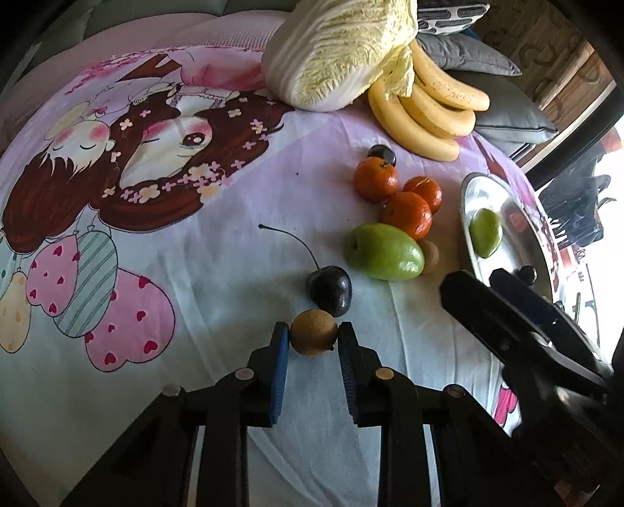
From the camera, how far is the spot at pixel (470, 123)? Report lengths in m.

Maybe 0.228 m.

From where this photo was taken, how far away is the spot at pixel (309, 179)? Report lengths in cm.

Looks like 17.7 cm.

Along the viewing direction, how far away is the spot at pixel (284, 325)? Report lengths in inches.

I'd estimate 4.7 in.

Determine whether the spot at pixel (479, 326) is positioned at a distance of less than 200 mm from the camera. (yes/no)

yes

